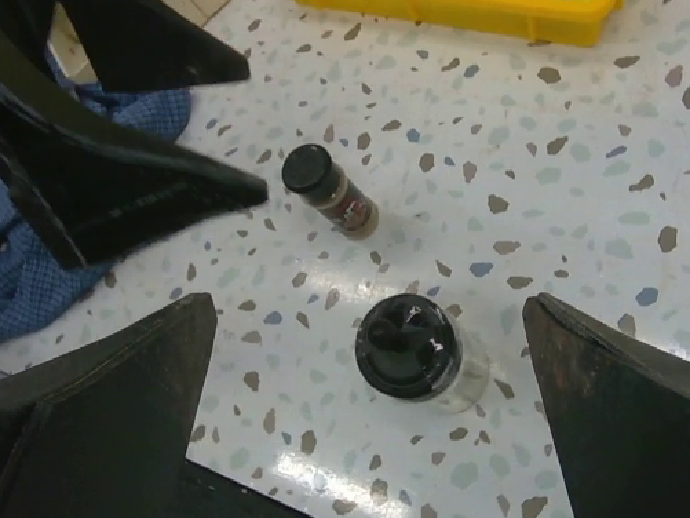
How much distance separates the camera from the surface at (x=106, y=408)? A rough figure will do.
4 in
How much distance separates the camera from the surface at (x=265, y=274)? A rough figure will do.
20 in
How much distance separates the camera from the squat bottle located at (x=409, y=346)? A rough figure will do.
12 in
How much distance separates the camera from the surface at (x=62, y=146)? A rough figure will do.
8 in
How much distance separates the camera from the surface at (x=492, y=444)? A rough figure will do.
15 in
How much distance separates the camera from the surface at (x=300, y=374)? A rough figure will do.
18 in
